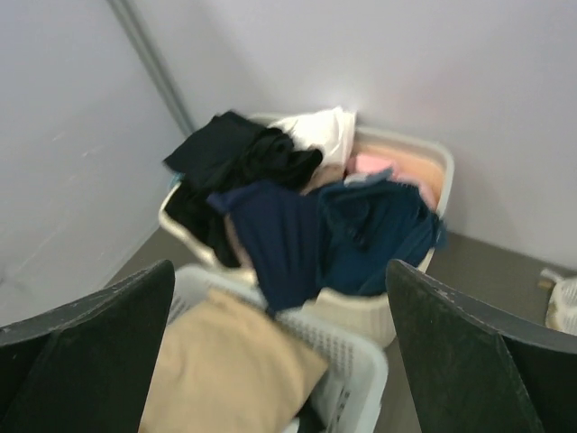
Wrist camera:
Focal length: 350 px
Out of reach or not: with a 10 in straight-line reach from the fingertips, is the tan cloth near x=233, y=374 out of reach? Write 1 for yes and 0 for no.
1
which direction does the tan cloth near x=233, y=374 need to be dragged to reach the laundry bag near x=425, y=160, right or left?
right
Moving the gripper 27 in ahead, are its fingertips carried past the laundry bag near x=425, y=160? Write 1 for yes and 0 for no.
1
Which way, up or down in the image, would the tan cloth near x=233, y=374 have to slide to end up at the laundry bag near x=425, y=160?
up
